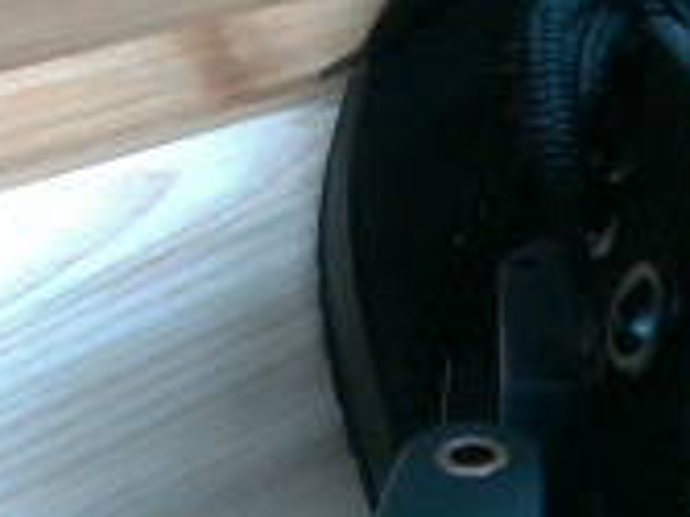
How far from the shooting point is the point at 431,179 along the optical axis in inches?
5.20

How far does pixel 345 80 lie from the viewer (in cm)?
20.6

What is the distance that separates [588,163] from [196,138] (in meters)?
0.122

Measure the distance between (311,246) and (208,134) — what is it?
0.035 m

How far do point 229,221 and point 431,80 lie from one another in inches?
2.47

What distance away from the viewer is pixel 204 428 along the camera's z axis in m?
0.166

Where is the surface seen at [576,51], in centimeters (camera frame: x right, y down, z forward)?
(2.4, -2.2, 9.2)

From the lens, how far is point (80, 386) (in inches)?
6.62

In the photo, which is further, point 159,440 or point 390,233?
point 159,440

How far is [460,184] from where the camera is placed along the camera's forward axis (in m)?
0.124

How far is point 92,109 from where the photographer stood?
0.190m

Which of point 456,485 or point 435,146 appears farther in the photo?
point 435,146

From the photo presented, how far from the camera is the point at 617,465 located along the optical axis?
77 millimetres

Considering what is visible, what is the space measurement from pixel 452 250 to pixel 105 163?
0.312 ft

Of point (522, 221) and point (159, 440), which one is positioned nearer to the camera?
point (522, 221)

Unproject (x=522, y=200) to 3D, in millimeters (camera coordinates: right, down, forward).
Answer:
(22, -7, 111)

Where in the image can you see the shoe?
[654, 241]

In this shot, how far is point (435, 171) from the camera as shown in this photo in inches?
5.19
